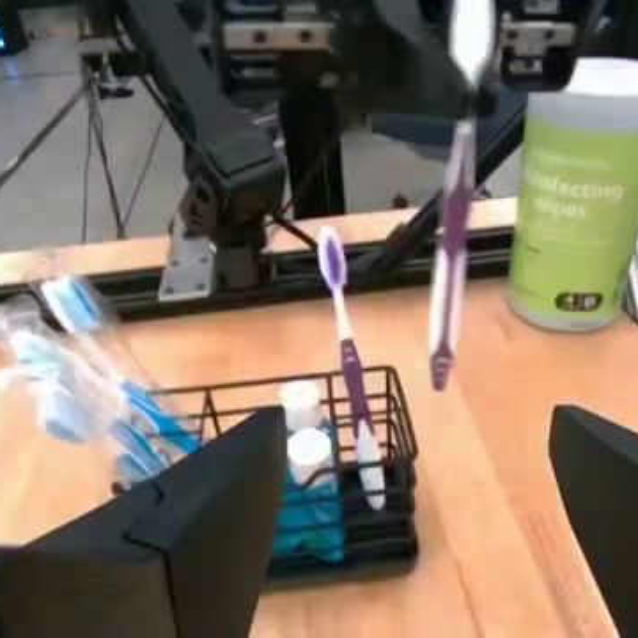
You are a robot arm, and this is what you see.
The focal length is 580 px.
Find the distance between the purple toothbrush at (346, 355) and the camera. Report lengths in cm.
approximately 32.8 cm
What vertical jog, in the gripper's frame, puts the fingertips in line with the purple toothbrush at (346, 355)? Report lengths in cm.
7.3 cm down
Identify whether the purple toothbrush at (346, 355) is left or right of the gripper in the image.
left
